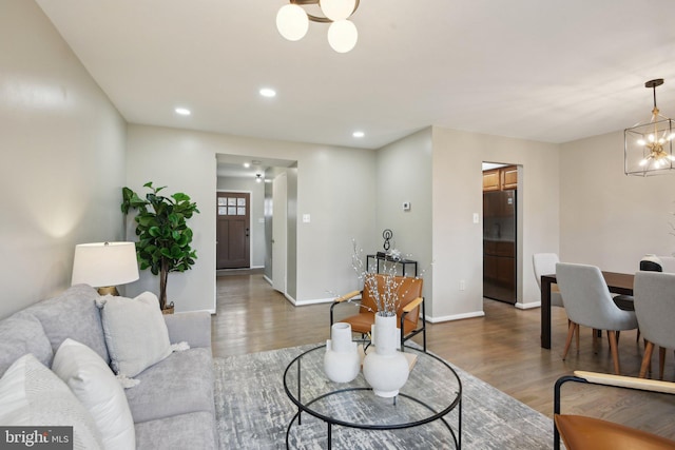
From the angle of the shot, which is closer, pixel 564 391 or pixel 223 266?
pixel 564 391

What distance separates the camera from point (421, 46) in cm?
223

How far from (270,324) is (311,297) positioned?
1039mm

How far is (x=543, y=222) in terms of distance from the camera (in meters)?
4.81

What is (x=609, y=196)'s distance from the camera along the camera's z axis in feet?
14.0

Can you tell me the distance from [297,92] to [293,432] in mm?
2707

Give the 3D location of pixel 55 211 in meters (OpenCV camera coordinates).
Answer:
(-1.81, -0.09, 2.04)

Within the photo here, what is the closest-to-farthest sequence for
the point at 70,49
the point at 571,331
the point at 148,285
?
1. the point at 70,49
2. the point at 571,331
3. the point at 148,285

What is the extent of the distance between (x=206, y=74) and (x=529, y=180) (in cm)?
449

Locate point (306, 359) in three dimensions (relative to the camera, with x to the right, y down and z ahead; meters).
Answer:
(-0.20, 0.86, 2.04)

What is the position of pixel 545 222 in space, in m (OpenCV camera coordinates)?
(3.15, -0.03, 4.83)

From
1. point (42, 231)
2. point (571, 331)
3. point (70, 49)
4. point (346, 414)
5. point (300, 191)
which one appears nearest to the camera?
point (346, 414)

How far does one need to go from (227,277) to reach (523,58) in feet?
22.0

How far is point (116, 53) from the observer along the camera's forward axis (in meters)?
2.32

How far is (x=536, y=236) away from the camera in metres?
4.76

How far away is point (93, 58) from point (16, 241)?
60.7 inches

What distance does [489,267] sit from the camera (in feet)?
17.3

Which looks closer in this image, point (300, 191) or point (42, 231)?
point (42, 231)

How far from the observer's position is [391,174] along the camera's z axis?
4.86 meters

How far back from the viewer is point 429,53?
232 cm

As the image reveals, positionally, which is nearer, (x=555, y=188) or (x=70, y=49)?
(x=70, y=49)

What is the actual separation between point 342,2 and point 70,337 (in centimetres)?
191

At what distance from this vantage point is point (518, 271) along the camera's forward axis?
4770mm
